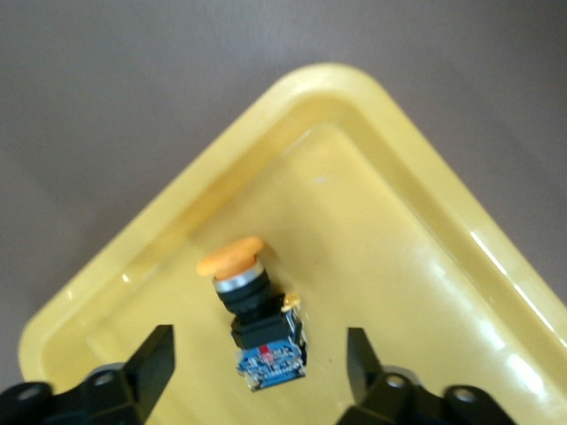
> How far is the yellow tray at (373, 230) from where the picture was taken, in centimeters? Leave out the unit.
19.9
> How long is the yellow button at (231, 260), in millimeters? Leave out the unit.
39
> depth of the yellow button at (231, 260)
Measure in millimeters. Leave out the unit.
187
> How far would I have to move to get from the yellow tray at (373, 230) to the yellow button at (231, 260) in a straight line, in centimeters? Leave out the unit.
8.3
